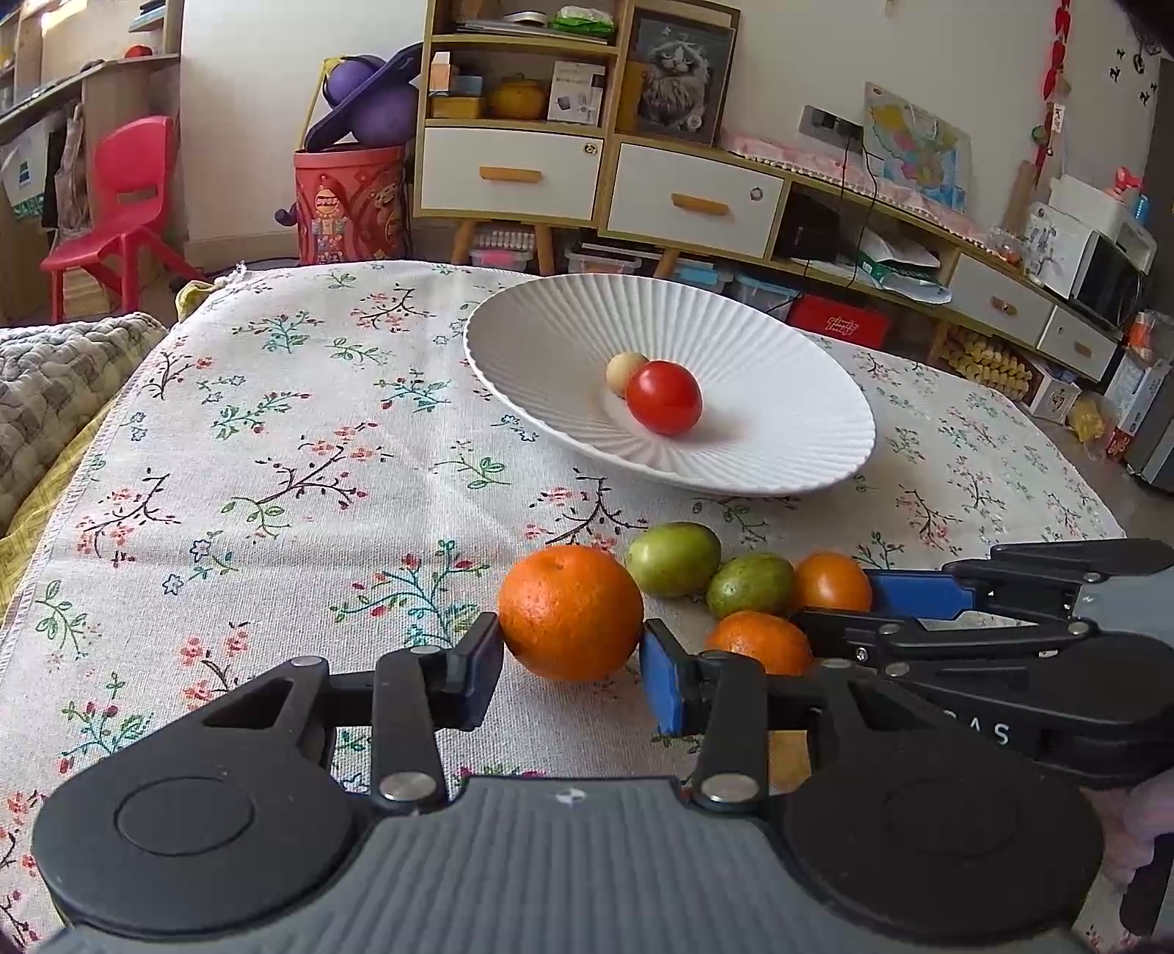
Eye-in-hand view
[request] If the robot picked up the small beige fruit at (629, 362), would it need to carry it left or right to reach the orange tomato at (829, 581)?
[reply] Right.
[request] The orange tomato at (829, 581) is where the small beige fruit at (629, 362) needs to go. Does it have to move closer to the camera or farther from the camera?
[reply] Closer.
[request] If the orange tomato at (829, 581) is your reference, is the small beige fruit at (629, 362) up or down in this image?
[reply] Up.
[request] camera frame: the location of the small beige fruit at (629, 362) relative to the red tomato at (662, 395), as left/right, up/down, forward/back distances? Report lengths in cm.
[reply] Left by 1.2 centimetres, up by 2.2 centimetres, forward by 2.4 centimetres.
